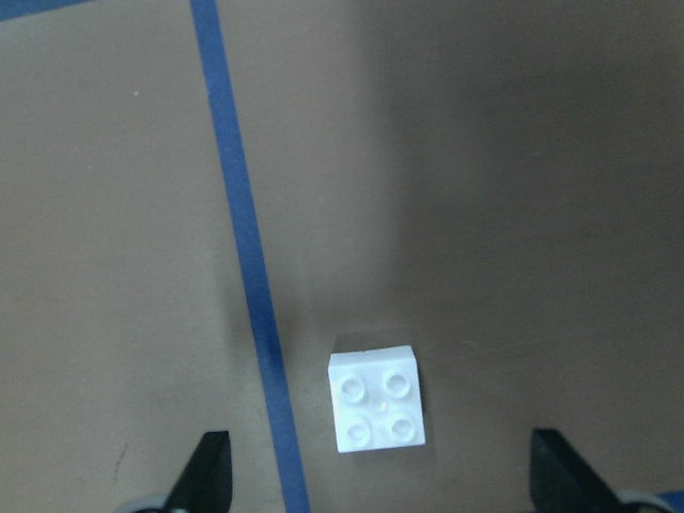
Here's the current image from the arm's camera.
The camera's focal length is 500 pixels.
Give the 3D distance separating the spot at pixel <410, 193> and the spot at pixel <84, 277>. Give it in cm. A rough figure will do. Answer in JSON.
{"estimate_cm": 14}

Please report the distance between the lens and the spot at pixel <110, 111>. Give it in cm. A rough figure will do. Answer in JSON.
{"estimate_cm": 20}

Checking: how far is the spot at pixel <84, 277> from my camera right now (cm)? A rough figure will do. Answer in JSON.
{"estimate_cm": 20}

